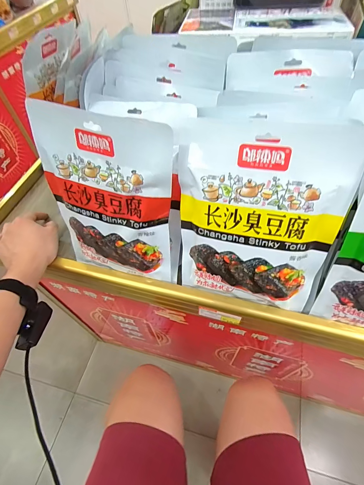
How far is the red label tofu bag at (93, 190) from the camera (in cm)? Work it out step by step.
Edges: (27, 99), (172, 281)
Actual size ~ 31.7 cm
Apparent size = sqrt((172 - 27)**2 + (281 - 99)**2) = 233 px
Focal length ~ 260 px
Depth = focal length * actual size / apparent size = 260 * 31.7 / 233 = 35.4 cm
